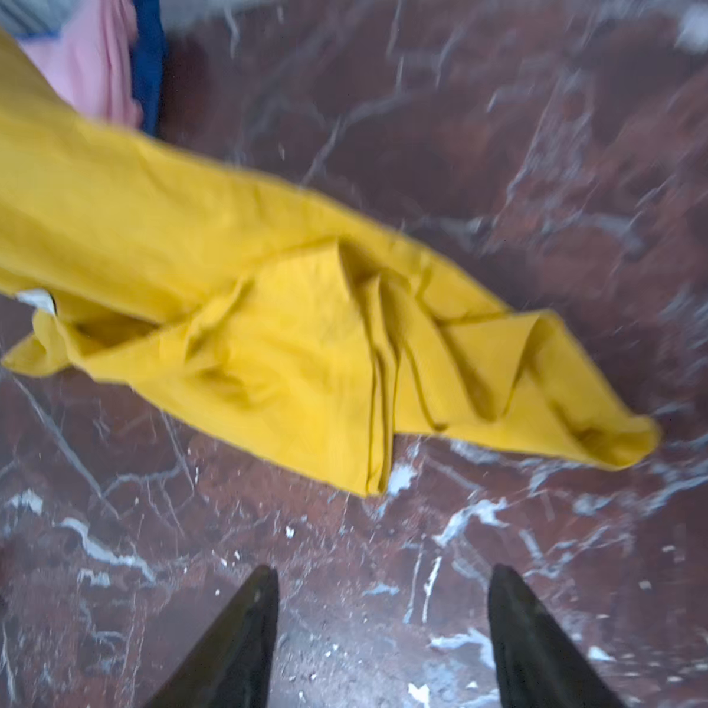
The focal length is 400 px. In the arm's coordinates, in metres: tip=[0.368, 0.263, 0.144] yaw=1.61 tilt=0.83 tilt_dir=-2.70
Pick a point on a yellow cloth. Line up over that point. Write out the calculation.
Yellow cloth: pixel (269, 313)
Going straight down, the gripper lands at: (473, 525)
Error right in the picture ≈ -0.102 m
Error up in the picture ≈ 0.111 m
Picture right, in the arm's axes = (cos(yaw), sin(yaw)) = (cos(1.61), sin(1.61)) = (-0.039, 0.999)
Picture up, in the arm's axes = (-sin(yaw), cos(yaw)) = (-0.999, -0.039)
Move = error right · picture right + error up · picture up = -0.102 · (-0.039, 0.999) + 0.111 · (-0.999, -0.039) = (-0.107, -0.106) m
Goal = tip + move = (0.368, 0.263) + (-0.107, -0.106) = (0.261, 0.157) m
Distance to move = √((-0.107)² + (-0.106)²) = 0.151 m
Lined up before the move (within 0.02 m)? 0.151 ≥ 0.02, so no
